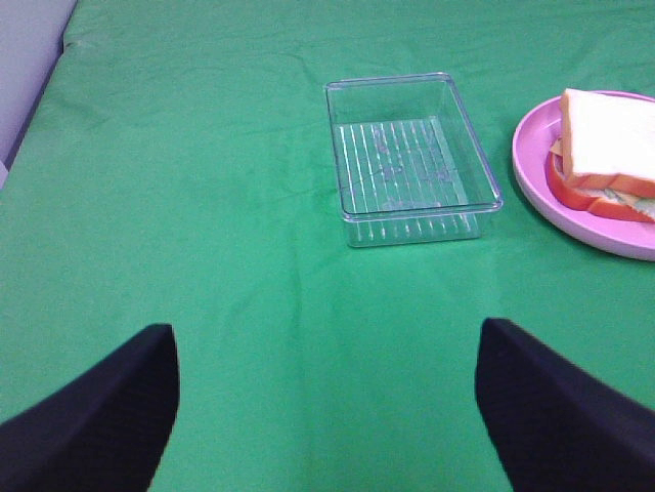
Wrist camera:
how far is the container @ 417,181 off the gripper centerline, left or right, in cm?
9.6 cm right

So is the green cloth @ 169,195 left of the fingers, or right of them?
left

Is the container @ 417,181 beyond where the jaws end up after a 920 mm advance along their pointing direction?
no

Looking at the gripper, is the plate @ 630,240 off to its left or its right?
right

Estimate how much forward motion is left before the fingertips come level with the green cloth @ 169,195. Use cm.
37.4 cm

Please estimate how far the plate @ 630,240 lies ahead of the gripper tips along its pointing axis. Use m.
0.298 m

